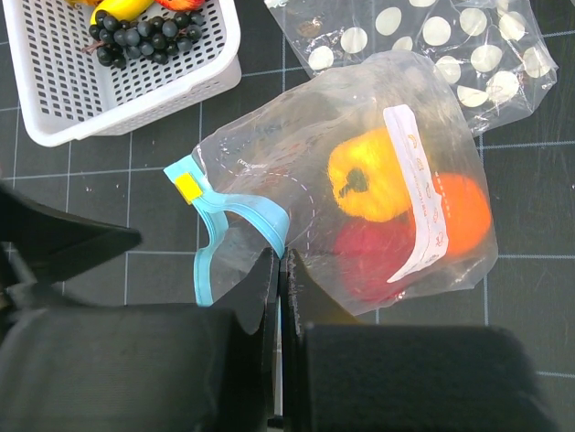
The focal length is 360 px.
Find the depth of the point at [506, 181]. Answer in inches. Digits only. 13.9
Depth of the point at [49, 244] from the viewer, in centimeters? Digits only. 24.1
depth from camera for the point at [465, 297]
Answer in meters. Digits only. 0.356
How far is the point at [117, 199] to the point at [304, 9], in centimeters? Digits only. 33.6
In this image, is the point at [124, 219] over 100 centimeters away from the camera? nope
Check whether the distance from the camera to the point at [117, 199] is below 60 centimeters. yep
